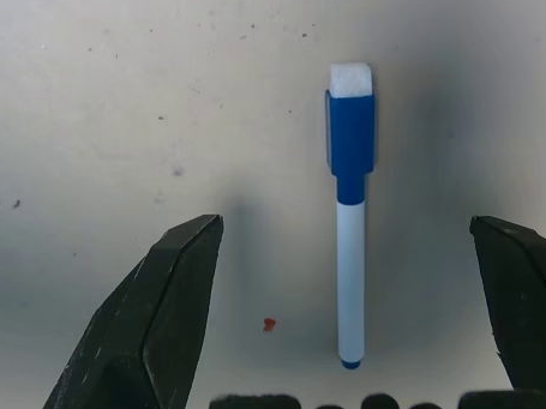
Question: What distance is the blue-capped white pen near (x=349, y=226) from the camera at in millimetres? No need to be exact. Spell it out.
Answer: one hundred forty-six millimetres

Question: Could you work out the distance between the surface at (x=132, y=1) and the blue-capped white pen near (x=349, y=226) in millimetres? No need to be exact. Spell it out.
Answer: eighty-seven millimetres

Question: Please report the distance between the lens and the surface at (x=460, y=145). (in millimetres) No need to be exact. Spell it out.
Answer: one hundred forty millimetres

Question: Give me the depth of the surface at (x=495, y=172). (in millimetres) No need to be exact. Spell it out.
Answer: one hundred forty-five millimetres

Question: Is the surface at (x=111, y=358) or the surface at (x=341, y=132) the nearer one?
Answer: the surface at (x=111, y=358)

Question: Next, the distance between the surface at (x=341, y=132) and the surface at (x=111, y=358). (in millimetres) No need to be exact. Spell it out.
Answer: eighty-two millimetres

Question: Which is the more faraway one, the surface at (x=132, y=1) or the surface at (x=185, y=198)?
Answer: the surface at (x=185, y=198)

